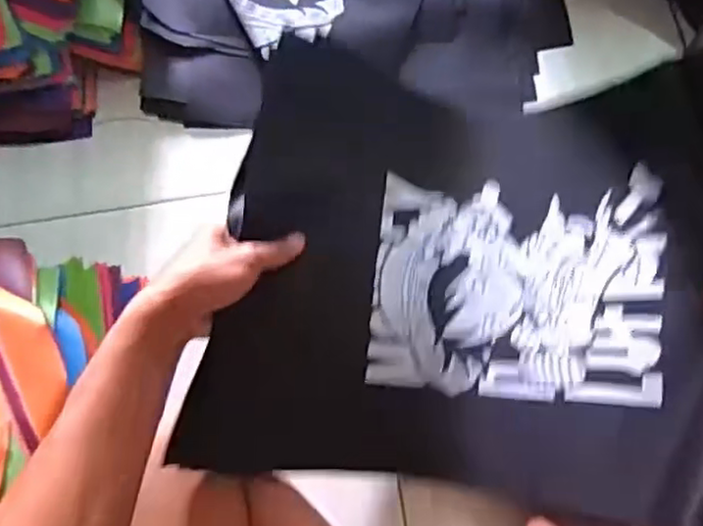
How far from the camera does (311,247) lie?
554 mm

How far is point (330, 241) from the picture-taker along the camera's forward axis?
22.18 inches

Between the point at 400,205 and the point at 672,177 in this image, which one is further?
the point at 400,205

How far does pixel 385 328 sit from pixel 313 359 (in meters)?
0.075

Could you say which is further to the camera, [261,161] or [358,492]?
[358,492]

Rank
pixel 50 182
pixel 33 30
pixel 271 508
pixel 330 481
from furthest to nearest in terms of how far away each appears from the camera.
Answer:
pixel 50 182
pixel 33 30
pixel 330 481
pixel 271 508

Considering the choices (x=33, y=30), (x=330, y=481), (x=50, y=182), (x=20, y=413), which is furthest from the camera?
(x=50, y=182)

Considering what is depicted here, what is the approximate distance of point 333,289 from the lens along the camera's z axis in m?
0.567

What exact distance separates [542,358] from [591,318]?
2.15 inches

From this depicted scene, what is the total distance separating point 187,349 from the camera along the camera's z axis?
477mm

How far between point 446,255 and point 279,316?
0.176m

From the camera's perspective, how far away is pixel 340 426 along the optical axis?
568 mm

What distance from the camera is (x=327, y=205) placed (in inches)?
22.12

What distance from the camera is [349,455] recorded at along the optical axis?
1.872ft

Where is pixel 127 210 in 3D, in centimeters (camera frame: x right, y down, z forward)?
(-23.5, -5.6, 70.6)

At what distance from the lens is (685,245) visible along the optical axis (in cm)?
48.1

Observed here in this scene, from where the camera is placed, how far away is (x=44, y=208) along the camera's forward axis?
71.4cm

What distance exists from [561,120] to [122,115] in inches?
18.27

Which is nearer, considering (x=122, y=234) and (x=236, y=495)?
(x=236, y=495)

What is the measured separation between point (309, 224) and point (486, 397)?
21.9 centimetres

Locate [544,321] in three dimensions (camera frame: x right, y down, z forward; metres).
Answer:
(0.168, 0.051, 0.556)

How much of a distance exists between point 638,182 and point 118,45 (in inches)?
21.15

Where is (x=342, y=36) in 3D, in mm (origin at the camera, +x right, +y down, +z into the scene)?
(-7, -241, 701)
